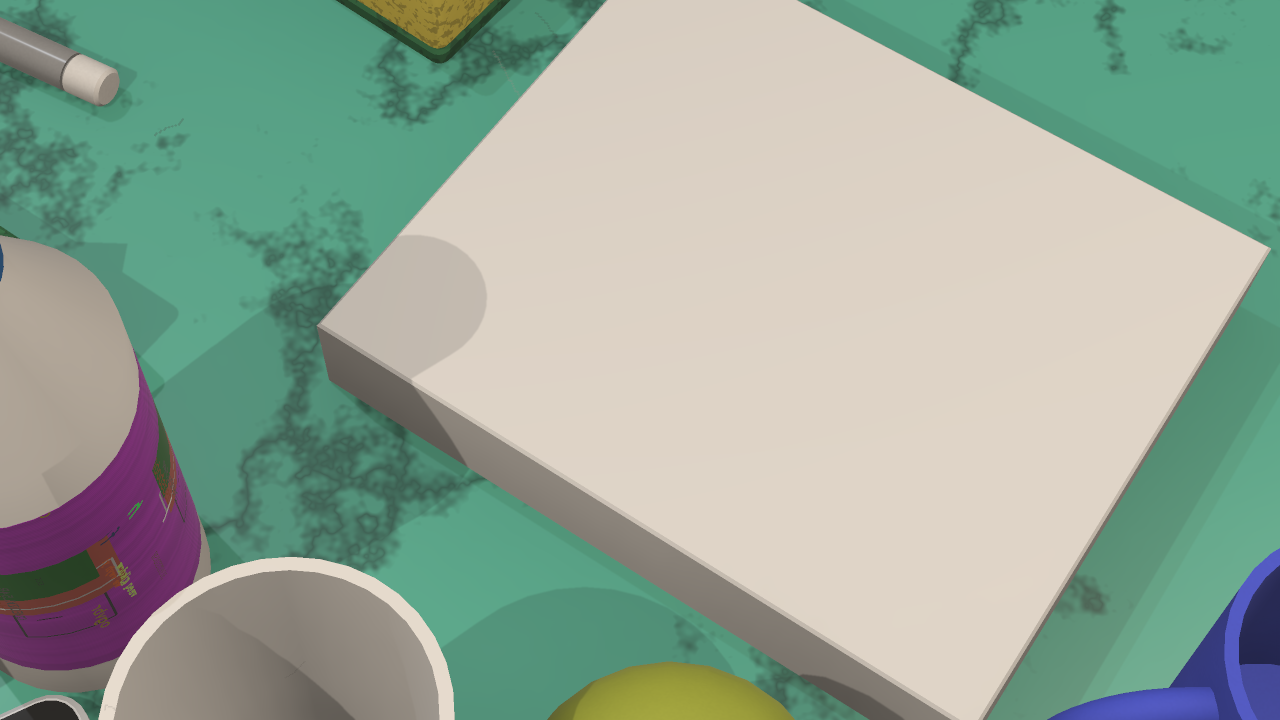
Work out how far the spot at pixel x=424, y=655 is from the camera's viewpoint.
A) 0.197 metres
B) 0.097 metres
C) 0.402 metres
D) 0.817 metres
C)
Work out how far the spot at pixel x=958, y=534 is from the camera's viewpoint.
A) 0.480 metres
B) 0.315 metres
A)
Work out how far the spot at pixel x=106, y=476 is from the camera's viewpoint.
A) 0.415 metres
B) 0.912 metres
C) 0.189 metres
A)
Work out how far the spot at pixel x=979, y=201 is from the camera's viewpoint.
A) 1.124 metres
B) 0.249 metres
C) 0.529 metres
C)
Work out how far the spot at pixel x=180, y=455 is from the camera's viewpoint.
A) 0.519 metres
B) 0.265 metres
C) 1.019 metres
A)
